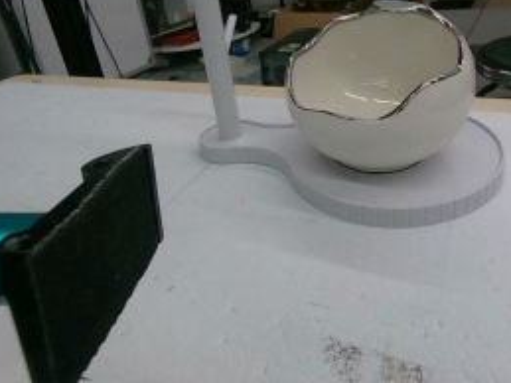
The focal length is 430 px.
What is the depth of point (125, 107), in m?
0.512
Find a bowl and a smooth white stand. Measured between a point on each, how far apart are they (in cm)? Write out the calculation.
Bowl: pixel (379, 81), depth: about 34.0 cm
Smooth white stand: pixel (427, 194), depth: about 28.4 cm
Gap across the image: about 8.6 cm
Depth gap = 34.0 - 28.4 = 5.6 cm
Total distance = sqrt(gap across the image^2 + depth gap^2) = sqrt(8.6^2 + 5.6^2) = 10.3 cm
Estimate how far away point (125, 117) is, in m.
0.484
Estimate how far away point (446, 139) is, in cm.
28.5
